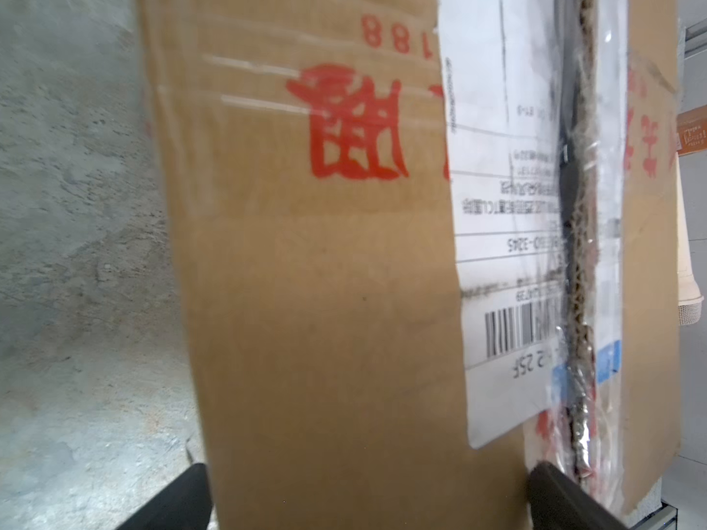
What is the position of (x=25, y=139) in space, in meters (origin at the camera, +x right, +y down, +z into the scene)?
(-0.125, -0.045, 0.135)

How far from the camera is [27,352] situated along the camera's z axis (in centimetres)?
13.1

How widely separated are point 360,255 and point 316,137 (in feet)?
0.07

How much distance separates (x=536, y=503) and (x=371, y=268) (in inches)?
3.00

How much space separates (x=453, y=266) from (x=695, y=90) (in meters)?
0.78

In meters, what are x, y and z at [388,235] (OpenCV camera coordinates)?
(0.007, -0.005, 0.064)

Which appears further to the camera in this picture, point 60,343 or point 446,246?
point 60,343

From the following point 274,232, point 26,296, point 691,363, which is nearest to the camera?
point 274,232

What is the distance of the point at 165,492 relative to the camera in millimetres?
79

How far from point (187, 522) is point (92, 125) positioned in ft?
0.48

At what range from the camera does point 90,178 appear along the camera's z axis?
0.14 m

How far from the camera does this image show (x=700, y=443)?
481 mm

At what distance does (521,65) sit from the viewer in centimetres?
8.6

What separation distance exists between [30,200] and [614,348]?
8.68 inches

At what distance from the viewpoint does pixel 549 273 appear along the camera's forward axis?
3.57 inches

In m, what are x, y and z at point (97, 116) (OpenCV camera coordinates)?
(-0.106, -0.057, 0.146)

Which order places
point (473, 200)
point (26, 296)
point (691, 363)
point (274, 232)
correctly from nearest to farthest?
point (274, 232), point (473, 200), point (26, 296), point (691, 363)

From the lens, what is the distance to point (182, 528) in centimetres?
7.5

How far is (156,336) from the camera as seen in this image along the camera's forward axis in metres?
0.15

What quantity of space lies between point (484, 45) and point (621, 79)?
6.2 centimetres

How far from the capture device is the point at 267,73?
0.180 feet

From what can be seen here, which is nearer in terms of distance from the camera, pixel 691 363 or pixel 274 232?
pixel 274 232

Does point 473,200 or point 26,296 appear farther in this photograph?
point 26,296
